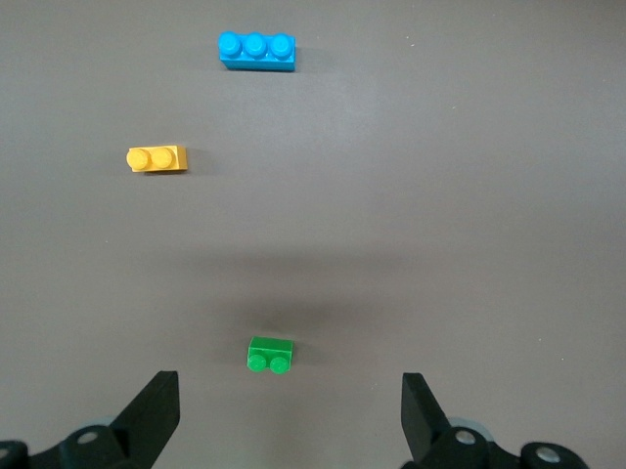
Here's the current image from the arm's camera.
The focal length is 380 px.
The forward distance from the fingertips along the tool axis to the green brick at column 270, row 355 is 376 mm.
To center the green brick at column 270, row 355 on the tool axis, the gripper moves 57 mm left and 141 mm down.
